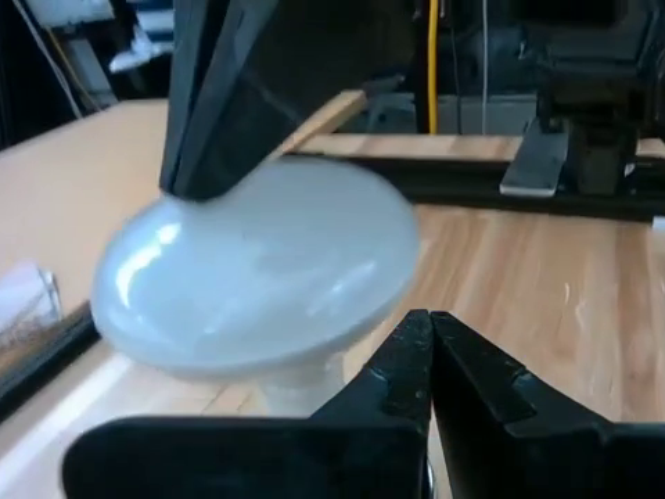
I'd like the distance from the camera to point (155, 29). -> 2.197 m
I'd like the distance from the camera to point (628, 61). -> 0.304 m
I'd like the distance from the camera to point (661, 106). -> 0.322 m
I'd like the distance from the camera to point (653, 50). -> 0.304 m
